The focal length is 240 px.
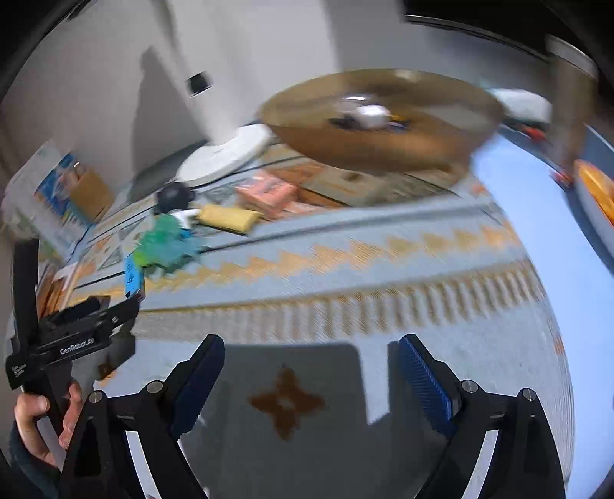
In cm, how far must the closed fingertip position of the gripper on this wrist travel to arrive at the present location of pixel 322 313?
2.0

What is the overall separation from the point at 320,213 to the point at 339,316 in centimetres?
9.5

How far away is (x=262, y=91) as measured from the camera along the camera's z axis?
0.315 m

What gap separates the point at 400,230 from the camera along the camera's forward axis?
0.165 m

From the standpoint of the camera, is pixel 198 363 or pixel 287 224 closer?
pixel 198 363

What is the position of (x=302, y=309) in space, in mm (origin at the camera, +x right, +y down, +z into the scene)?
(-4, 24, 149)

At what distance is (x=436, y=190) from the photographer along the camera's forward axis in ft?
0.591

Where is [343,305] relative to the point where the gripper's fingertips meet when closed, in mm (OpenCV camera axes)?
(20, -16, 15)

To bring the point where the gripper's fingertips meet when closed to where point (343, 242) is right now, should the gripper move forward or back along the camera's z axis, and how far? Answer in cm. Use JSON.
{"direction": "forward", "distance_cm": 4.3}

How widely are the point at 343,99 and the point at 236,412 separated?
341mm

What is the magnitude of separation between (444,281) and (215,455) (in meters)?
0.182

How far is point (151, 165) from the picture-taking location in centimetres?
41.6

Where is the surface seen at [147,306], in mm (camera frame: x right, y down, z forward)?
(-156, 34, 188)

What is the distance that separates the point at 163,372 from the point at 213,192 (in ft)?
0.701

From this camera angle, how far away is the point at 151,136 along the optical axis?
1.167 feet

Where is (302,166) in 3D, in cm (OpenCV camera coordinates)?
(-0.7, -11.9, 24.7)

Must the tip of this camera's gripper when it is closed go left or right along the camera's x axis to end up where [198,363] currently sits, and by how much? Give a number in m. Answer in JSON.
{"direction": "left", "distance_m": 0.046}

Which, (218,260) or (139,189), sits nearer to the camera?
(218,260)

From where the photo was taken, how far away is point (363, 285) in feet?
0.485

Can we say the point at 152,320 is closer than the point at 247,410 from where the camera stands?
No

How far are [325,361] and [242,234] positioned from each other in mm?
134

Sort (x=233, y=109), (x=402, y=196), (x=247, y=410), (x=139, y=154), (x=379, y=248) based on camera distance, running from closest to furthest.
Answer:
1. (x=247, y=410)
2. (x=379, y=248)
3. (x=402, y=196)
4. (x=233, y=109)
5. (x=139, y=154)

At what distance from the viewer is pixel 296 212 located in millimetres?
204

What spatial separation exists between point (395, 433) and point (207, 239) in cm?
22.1

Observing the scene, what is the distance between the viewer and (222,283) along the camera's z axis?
179mm

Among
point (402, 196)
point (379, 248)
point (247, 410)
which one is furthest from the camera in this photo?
point (402, 196)

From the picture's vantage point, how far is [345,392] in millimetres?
114
